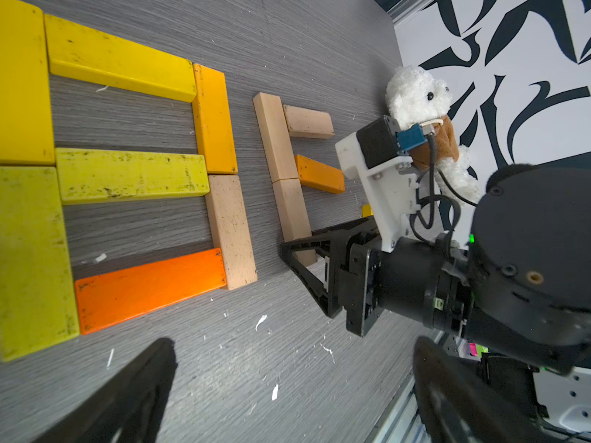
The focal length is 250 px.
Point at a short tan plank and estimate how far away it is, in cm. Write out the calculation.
Pixel: (308, 121)
Edges: (307, 137), (309, 109)
Apparent size = √((309 - 307)² + (137 - 109)²) = 28 px
Actual size ≈ 3.5 cm
Depth = focal length · actual size / apparent size = 250 · 3.5 / 28 = 31.2 cm
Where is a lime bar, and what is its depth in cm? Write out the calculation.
Pixel: (132, 174)
Edges: (131, 151), (134, 200)
Apparent size = √((134 - 131)² + (200 - 151)²) = 49 px
Actual size ≈ 3.1 cm
Depth = focal length · actual size / apparent size = 250 · 3.1 / 49 = 15.8 cm
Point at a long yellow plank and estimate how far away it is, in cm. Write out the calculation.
Pixel: (119, 57)
Edges: (110, 86), (125, 39)
Apparent size = √((125 - 110)² + (86 - 39)²) = 49 px
Actual size ≈ 3.4 cm
Depth = focal length · actual size / apparent size = 250 · 3.4 / 49 = 17.3 cm
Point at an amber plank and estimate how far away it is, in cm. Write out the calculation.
Pixel: (214, 119)
Edges: (205, 66), (219, 174)
Apparent size = √((219 - 205)² + (174 - 66)²) = 109 px
Actual size ≈ 9.2 cm
Depth = focal length · actual size / apparent size = 250 · 9.2 / 109 = 21.1 cm
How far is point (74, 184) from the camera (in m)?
0.144
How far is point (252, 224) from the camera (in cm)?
24.2
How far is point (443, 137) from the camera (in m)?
0.483
